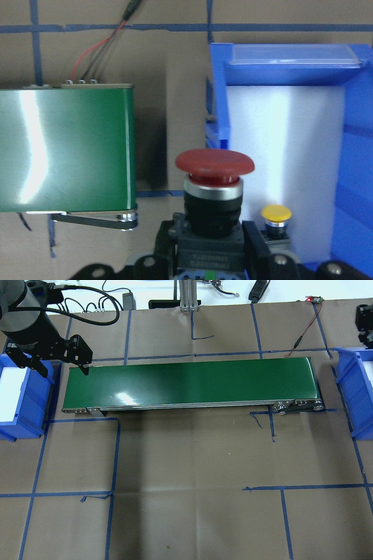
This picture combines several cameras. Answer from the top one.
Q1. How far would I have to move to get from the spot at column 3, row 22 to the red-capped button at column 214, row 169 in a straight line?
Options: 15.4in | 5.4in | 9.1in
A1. 15.4in

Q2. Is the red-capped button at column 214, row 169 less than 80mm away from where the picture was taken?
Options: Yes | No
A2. No

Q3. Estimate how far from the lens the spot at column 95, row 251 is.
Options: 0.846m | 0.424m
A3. 0.424m

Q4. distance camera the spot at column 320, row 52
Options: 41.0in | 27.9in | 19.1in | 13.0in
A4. 13.0in

